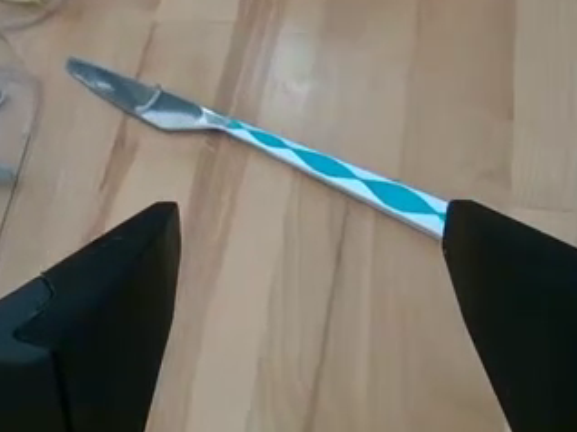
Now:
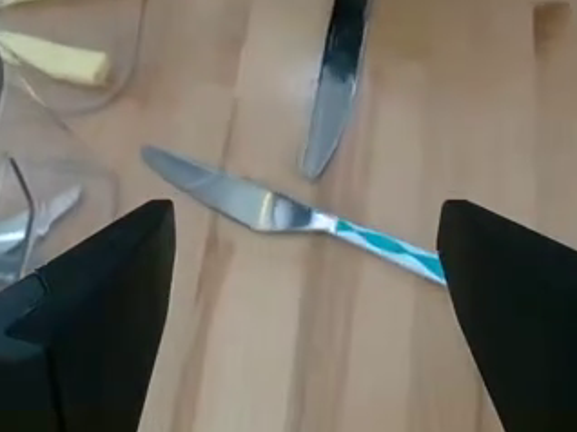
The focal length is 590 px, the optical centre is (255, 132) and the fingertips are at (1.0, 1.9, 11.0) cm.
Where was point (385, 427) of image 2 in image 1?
[250, 292]
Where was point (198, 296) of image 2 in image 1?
[102, 187]
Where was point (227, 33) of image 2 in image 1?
out of view
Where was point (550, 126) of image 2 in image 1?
[424, 51]
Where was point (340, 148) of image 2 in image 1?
[242, 60]
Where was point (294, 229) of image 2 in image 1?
[193, 128]
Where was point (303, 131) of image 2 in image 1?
[212, 49]
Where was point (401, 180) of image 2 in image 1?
[292, 89]
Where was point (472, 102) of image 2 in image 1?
[361, 28]
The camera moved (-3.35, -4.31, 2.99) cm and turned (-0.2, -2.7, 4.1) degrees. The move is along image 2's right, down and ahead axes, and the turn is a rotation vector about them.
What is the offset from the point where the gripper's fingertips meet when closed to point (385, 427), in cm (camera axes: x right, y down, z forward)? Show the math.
In image 1: (250, 292)
Lens distortion: small
With the camera's turn undone = (250, 292) rotated by (0.2, 2.7, -4.1) degrees = (289, 289)
Disparity in y = 289 - 427 = -138 px
Pixels from centre = 289 - 132 = 157 px
Depth = (focal length * move down - pixels from centre * move ahead) / disparity = (590 * (-4.31) - 157 * 2.99) / (-138) = (-2542.9 - 469.43) / (-138) = -3012.33 / (-138) = 21.8 cm
Right of the camera = (x - centre x) * depth / focal length = (385 - 255) * 21.8 / 590 = 4.8 cm
Down from the camera = (y - centre y) * depth / focal length = (427 - 132) * 21.8 / 590 = 10.9 cm
Offset = (right, down, depth) - fingertips = (4.8, 10.9, 21.8) - (1.0, 1.9, 11.0) = (3.8, 9.0, 10.8) cm
Would the fingertips close on that exact spot? no
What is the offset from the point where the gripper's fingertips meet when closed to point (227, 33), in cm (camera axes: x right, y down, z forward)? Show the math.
In image 1: out of view, so can't triangulate
Depth ≈ 31.8 cm
Right of the camera = (x - centre x) * depth / focal length = (227 - 255) * 31.8 / 590 = -1.5 cm
Down from the camera = (y - centre y) * depth / focal length = (33 - 132) * 31.8 / 590 = -5.3 cm
Offset = (right, down, depth) - fingertips = (-1.5, -5.3, 31.8) - (1.0, 1.9, 11.0) = (-2.5, -7.2, 20.8) cm
Would the fingertips close on that exact spot? no
